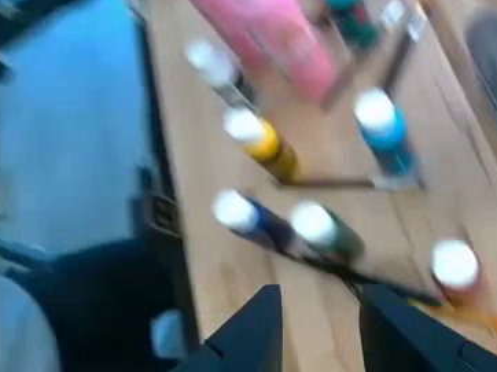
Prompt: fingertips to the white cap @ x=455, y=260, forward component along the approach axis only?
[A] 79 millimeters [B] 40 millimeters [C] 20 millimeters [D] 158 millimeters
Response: [D]

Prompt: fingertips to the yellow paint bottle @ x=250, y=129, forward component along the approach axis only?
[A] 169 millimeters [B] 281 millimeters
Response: [B]

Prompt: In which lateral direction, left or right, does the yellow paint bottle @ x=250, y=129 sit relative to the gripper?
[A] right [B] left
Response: [B]

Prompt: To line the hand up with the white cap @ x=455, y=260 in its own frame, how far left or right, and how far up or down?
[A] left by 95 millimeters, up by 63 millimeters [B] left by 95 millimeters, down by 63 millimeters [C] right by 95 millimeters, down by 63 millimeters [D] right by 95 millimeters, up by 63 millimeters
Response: [C]

